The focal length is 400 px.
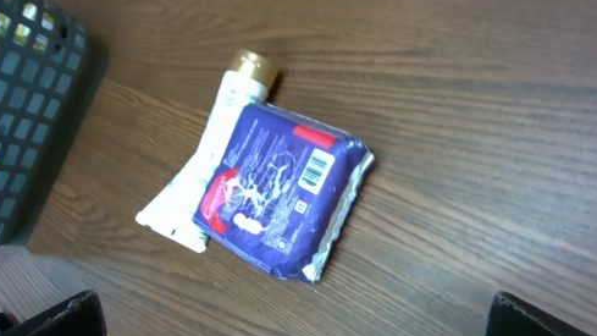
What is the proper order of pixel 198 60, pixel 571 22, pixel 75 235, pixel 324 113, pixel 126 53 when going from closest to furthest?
pixel 571 22
pixel 324 113
pixel 198 60
pixel 75 235
pixel 126 53

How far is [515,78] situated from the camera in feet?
1.046

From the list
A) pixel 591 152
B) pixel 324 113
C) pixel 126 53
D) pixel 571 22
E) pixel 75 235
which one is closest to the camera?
pixel 591 152

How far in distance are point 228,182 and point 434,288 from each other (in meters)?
0.192

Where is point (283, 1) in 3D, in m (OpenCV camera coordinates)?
(-0.017, -0.189, 0.448)

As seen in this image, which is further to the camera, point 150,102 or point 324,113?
point 150,102

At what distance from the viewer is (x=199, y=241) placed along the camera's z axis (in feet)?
1.349

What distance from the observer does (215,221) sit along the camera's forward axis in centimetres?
35.0

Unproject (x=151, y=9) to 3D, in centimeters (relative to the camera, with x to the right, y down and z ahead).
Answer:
(-20.8, -22.6, 55.7)

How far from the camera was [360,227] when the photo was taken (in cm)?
35.0

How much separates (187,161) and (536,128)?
0.350m

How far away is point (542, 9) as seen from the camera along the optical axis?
0.321m

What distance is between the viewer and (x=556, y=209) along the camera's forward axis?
287 mm

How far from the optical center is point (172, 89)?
0.499 m

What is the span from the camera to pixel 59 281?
520mm

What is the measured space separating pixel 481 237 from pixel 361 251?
3.80 inches

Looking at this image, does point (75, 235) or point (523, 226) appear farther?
point (75, 235)

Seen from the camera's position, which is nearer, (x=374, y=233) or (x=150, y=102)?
(x=374, y=233)

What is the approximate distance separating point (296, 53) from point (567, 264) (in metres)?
0.307

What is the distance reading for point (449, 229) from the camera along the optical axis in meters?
0.317

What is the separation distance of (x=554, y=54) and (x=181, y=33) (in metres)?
0.419

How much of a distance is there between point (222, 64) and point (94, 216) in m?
0.263

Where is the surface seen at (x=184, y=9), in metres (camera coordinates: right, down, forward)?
(-0.151, -0.212, 0.523)
